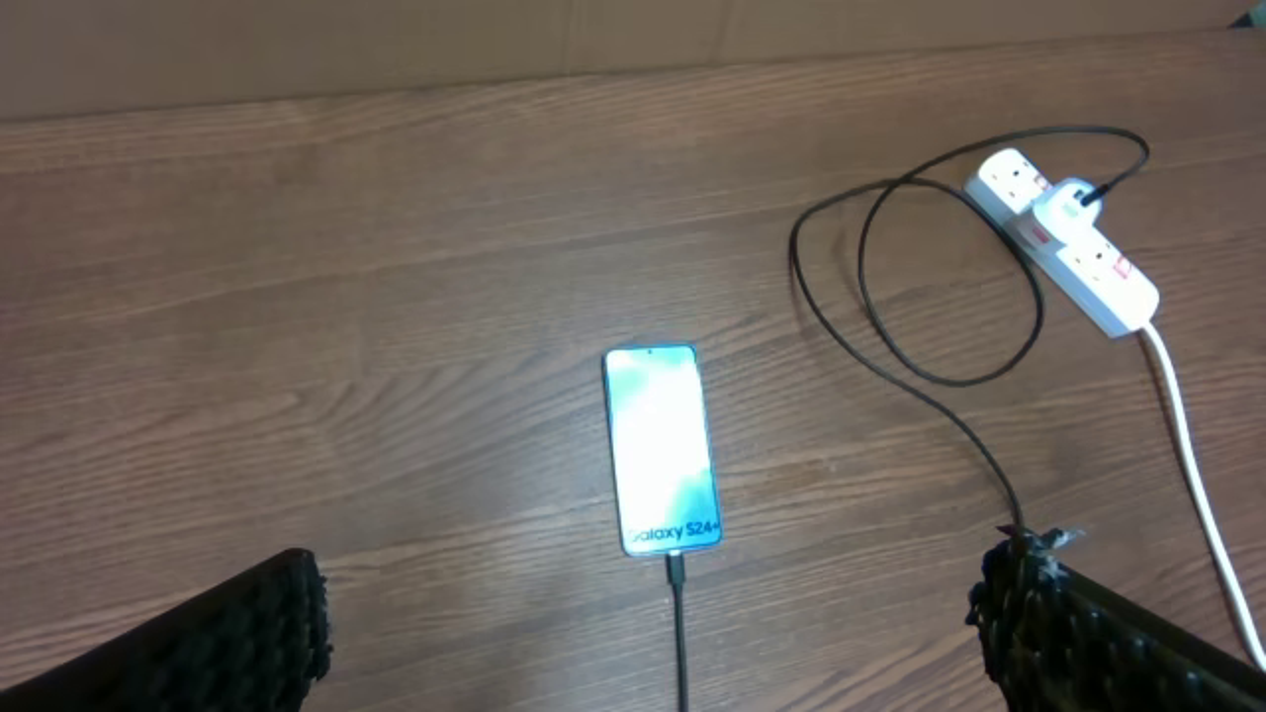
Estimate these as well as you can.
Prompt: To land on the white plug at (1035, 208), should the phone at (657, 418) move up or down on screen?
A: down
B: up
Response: B

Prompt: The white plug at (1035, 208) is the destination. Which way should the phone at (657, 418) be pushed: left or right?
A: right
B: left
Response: A

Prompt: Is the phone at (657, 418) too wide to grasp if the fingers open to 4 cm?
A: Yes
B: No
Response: A

